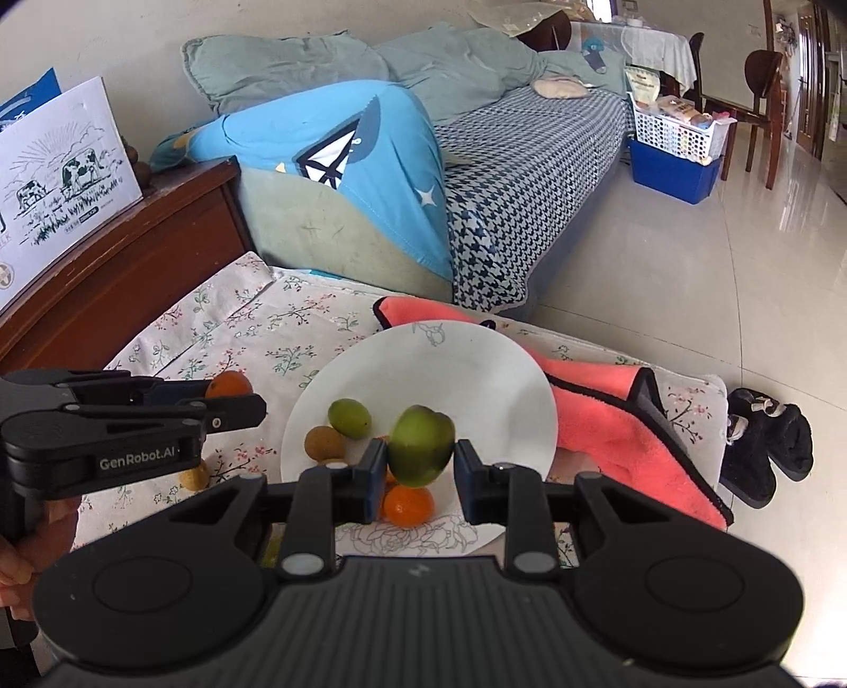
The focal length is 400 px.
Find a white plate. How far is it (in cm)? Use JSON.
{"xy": [466, 371], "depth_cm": 30.6}
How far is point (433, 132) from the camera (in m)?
0.35
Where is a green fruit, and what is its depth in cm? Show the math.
Position in the image: (422, 440)
Endpoints: (404, 485), (434, 412)
Apparent size = sqrt((434 - 404)^2 + (485 - 412)^2) = 79 px
Real size: about 2.8 cm
Distance from the camera = focal length * real size / apparent size = 400 * 2.8 / 79 = 14.2 cm
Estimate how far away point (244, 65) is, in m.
0.60
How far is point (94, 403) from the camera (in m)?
0.16
